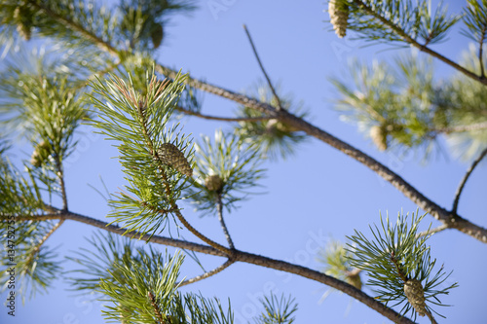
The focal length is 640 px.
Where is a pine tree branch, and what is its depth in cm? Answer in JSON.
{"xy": [235, 257], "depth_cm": 72.7}
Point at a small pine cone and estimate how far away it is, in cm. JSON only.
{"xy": [416, 296], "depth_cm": 69.1}
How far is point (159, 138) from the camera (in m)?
0.665
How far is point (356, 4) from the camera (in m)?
0.819
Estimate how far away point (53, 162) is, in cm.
84.5
